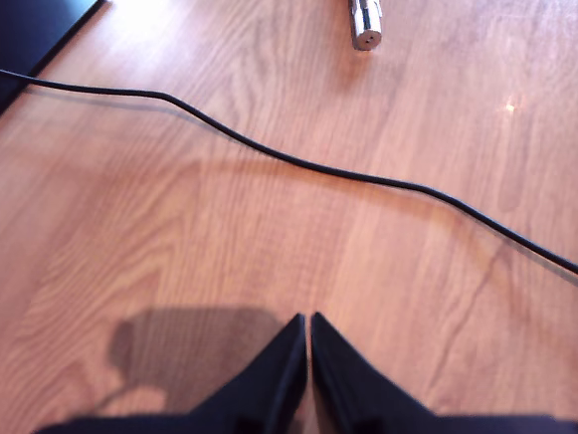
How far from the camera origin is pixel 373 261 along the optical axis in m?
0.24

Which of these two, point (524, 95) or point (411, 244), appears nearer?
point (411, 244)

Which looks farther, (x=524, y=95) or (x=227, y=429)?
(x=524, y=95)

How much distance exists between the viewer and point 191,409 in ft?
0.71

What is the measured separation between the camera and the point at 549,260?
235 millimetres

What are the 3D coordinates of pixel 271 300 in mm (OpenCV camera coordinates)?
(-10, 44, 239)

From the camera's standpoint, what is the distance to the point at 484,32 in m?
0.31

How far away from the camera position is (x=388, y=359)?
21.9cm

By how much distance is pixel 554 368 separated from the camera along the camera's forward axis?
21.1cm

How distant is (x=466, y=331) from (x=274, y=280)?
4.00 inches

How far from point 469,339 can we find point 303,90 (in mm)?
186

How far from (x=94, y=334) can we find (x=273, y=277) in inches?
3.89

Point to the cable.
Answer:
(295, 163)

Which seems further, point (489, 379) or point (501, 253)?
point (501, 253)

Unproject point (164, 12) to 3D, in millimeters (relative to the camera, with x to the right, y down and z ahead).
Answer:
(-95, -156, 352)

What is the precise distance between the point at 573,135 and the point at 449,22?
11.7 centimetres

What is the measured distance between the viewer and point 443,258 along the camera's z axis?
0.791ft

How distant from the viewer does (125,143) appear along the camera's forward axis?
29.7 centimetres
